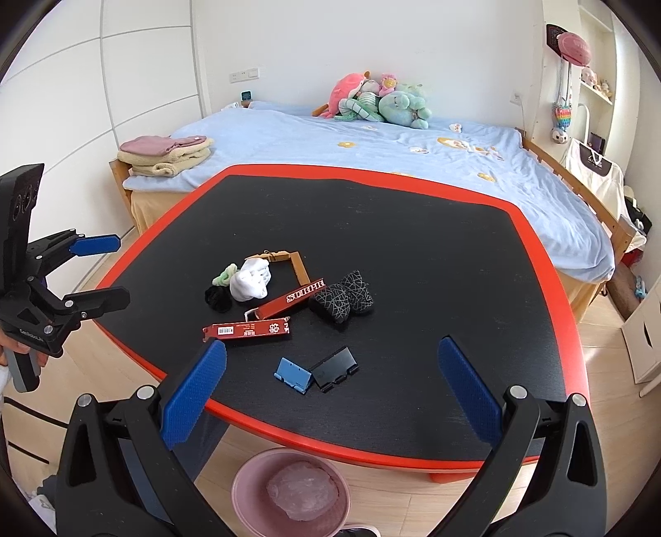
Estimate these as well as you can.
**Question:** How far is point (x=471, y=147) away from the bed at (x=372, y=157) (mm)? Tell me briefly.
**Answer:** The distance is about 611 mm.

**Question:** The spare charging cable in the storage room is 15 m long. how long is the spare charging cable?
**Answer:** The spare charging cable is 15 m long.

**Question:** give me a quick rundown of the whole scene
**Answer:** A black table with a red edge holds a loose group of small items, including red packages and a black patterned bow. Behind it is a bed with light blue bedding and a pile of plush toys against a white wall. Black gripper parts with blue pads are in the foreground, and a pink bin sits on the floor below the table.

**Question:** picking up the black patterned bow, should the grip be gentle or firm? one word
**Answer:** Gentle

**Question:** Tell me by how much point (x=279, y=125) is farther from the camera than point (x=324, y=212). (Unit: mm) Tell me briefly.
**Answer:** Approximately 693 mm.

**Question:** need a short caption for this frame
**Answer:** Small items sit on a black, red-edged table in a bedroom, with grippers in view.

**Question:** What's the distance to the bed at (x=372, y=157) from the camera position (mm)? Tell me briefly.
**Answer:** It's 773 mm away.

